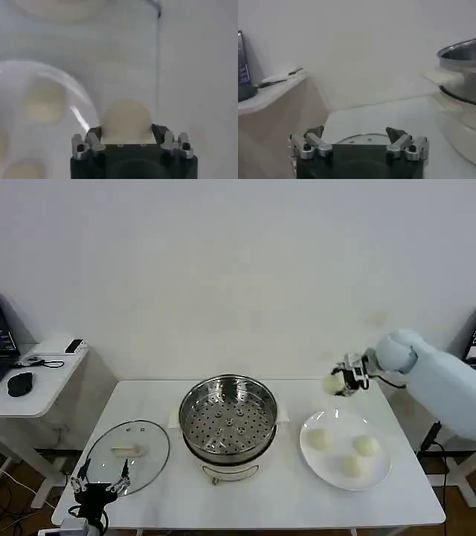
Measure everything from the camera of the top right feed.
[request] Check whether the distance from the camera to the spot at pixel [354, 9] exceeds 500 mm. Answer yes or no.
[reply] Yes
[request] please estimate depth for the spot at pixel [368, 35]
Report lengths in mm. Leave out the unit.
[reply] 641
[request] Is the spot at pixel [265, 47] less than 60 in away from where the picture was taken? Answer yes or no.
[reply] Yes
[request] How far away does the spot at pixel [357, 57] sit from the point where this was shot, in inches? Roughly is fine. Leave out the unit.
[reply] 27
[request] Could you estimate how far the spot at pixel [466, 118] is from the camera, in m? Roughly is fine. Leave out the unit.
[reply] 0.31
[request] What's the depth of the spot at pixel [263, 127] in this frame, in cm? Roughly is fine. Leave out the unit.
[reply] 82
